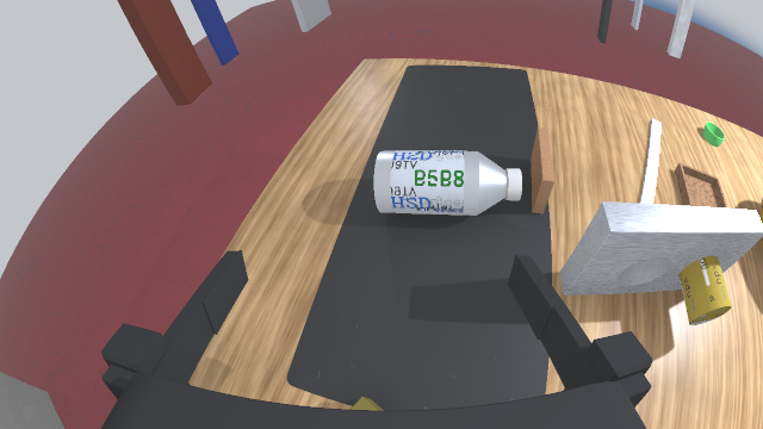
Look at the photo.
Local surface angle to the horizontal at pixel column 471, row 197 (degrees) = 66°
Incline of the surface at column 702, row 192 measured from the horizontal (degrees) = 0°
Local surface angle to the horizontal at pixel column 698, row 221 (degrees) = 0°
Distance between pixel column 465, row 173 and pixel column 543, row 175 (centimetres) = 7.2cm
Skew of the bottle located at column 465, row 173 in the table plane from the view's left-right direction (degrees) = 10°
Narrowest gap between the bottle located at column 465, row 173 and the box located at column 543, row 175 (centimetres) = 1.7cm
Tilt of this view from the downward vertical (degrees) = 38°
